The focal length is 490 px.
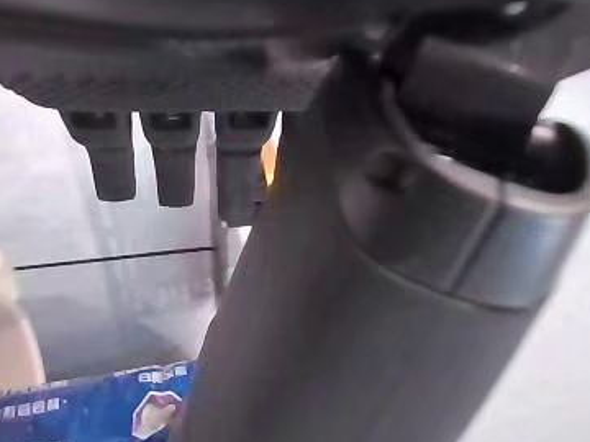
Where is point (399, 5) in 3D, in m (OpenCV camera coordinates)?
(0.010, -0.020, 0.049)

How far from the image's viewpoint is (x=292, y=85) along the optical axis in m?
0.076

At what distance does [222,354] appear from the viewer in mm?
64

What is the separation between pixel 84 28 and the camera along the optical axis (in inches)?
1.87

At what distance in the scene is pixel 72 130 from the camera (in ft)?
0.457

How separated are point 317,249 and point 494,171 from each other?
2.1cm

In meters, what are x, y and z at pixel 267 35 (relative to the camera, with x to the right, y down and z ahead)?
(-0.003, -0.019, 0.051)

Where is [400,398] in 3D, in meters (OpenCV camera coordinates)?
(0.011, 0.019, 0.055)

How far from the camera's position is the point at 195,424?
0.227 ft

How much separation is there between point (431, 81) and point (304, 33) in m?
0.014

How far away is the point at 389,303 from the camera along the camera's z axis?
0.167 ft

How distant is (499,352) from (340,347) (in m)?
0.017

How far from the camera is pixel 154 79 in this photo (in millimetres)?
62

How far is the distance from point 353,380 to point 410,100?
3.0 centimetres

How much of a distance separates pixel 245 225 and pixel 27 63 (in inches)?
5.06

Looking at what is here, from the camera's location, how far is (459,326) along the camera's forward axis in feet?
0.171

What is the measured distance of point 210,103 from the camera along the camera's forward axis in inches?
3.26

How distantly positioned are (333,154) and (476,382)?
0.029 meters
